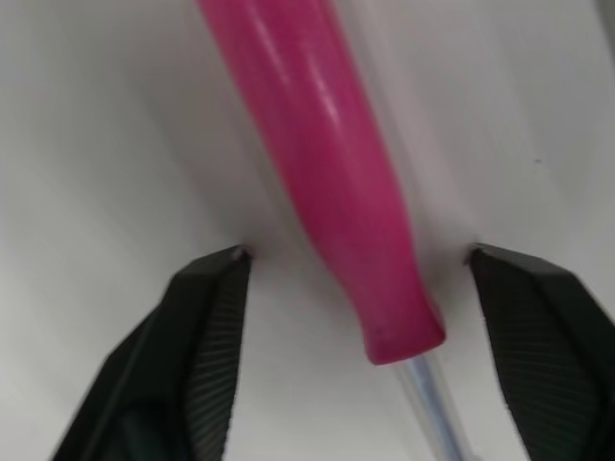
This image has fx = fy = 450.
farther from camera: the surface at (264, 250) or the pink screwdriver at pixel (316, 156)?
The surface at (264, 250) is more distant.
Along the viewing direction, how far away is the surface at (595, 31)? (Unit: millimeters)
I'd say 80 mm.
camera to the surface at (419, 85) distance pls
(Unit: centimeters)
It's 8.5 cm away.
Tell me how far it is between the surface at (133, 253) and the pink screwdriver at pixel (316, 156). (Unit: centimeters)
Approximately 4.7 cm.
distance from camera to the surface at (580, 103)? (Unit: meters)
Looks like 0.086 m.
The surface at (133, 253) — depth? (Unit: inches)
Approximately 3.9 in.
